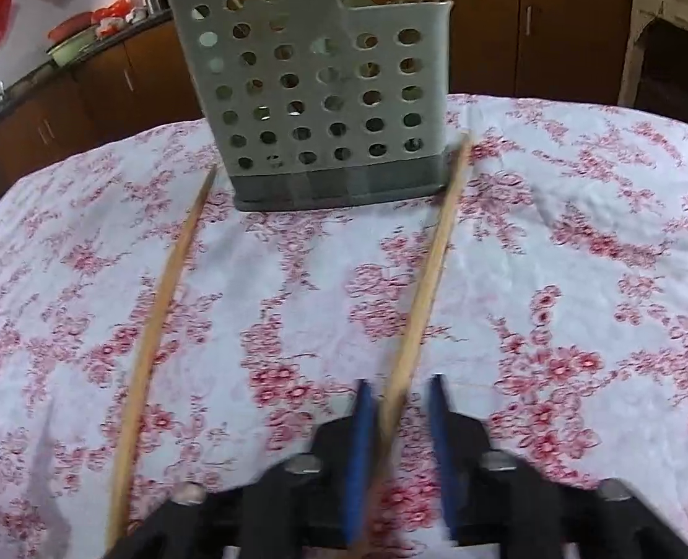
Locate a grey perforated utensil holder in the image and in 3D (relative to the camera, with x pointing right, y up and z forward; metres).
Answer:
(314,90), at (-0.016, 0.087, 0.161)

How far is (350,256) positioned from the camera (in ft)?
0.590

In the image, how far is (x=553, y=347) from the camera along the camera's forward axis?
0.420 feet

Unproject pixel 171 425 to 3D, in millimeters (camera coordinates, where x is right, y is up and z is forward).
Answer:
(-71, -57, 135)

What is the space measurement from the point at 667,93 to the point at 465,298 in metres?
1.188

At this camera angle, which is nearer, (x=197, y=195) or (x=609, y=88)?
(x=197, y=195)

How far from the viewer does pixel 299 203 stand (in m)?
0.212

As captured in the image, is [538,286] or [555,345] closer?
[555,345]

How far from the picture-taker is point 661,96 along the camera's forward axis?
0.713m

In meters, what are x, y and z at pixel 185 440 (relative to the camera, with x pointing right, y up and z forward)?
(-0.063, -0.060, 0.130)

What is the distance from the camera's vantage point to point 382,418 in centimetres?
12.3

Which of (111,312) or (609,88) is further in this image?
(609,88)

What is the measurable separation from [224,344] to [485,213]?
5.60 inches

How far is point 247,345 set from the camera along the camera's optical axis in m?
0.155

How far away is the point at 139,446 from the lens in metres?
0.130

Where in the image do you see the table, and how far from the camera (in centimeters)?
(679, 263), 14.2 centimeters

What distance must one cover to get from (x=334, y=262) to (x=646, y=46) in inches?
55.32

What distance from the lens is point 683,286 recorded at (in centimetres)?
13.2

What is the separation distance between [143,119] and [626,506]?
187.8cm
